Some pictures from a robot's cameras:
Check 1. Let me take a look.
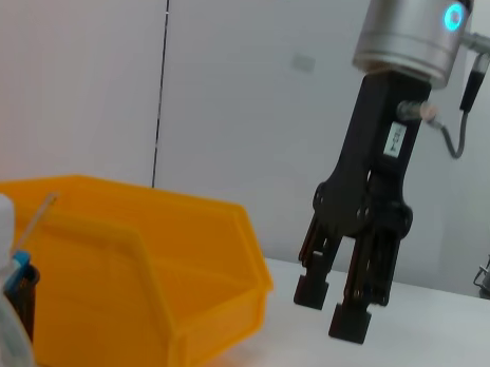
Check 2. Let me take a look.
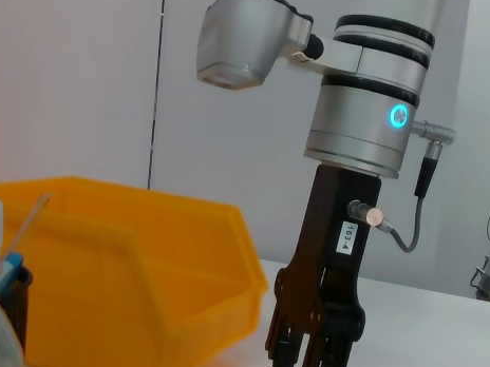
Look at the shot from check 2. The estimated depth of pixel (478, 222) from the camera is 101.7 inches.
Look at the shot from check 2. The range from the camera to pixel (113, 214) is 22.5 inches.
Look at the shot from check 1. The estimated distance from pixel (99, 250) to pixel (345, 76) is 19.1 inches.
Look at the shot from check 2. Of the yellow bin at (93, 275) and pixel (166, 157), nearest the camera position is the yellow bin at (93, 275).
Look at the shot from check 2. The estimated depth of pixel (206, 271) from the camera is 20.8 inches.
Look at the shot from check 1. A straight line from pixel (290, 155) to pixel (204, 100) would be 5.6 inches long.
